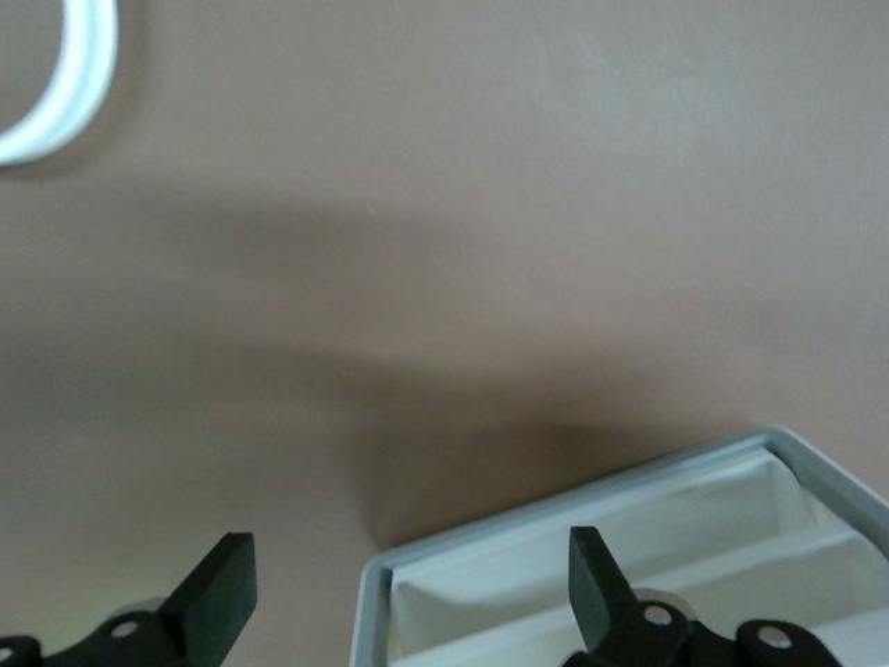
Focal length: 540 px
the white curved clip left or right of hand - left
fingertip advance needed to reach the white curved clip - 9.3 cm
